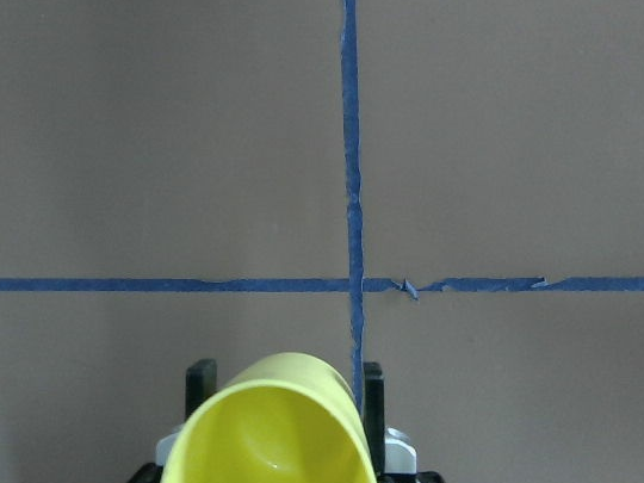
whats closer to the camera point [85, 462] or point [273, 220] Point [273, 220]
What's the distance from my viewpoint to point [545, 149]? About 350mm
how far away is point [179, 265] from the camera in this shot About 388mm
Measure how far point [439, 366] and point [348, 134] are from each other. About 177mm
